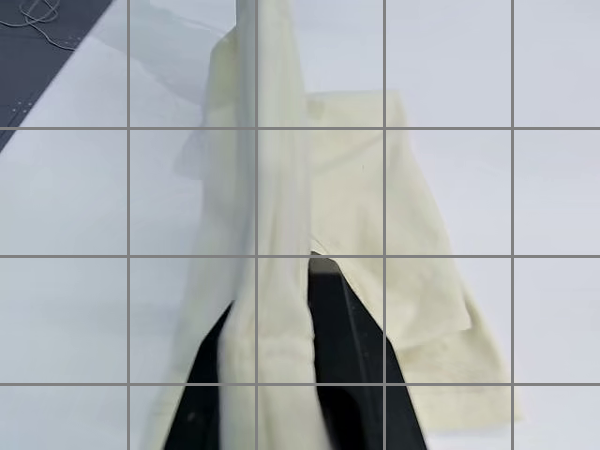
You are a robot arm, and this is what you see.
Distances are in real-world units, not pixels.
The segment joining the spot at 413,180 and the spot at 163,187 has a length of 16.8 centimeters.
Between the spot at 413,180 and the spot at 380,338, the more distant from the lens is the spot at 413,180.
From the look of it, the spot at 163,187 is 18.6 centimeters from the camera.
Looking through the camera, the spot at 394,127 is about 21.8 centimeters away.
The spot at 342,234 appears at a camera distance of 16.5 centimeters.
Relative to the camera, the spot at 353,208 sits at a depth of 17.6 centimeters.
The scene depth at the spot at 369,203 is 17.9 centimeters.
